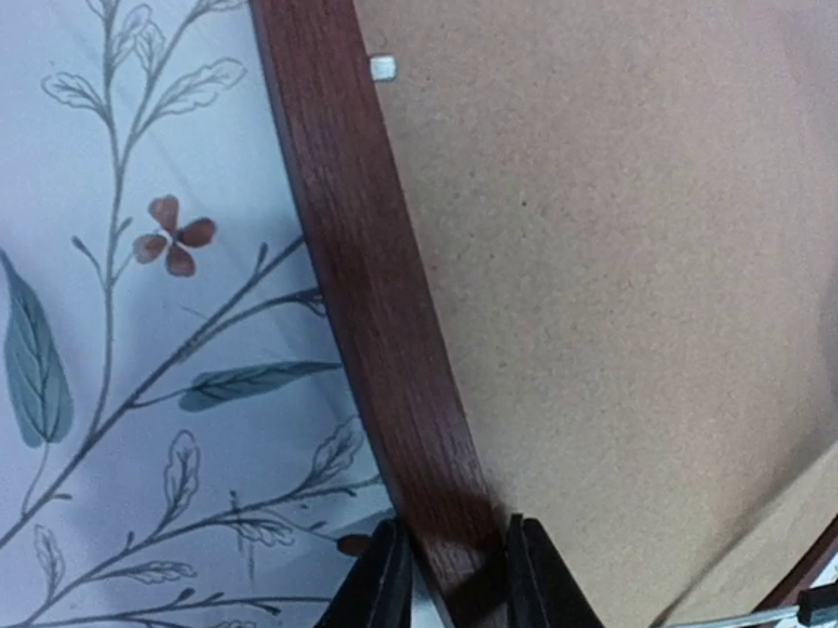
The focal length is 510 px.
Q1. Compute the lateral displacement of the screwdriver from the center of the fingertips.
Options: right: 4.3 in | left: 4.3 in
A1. right: 4.3 in

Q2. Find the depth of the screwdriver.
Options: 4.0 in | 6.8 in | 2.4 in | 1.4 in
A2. 4.0 in

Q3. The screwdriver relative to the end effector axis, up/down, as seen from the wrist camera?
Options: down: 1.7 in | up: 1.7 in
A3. down: 1.7 in

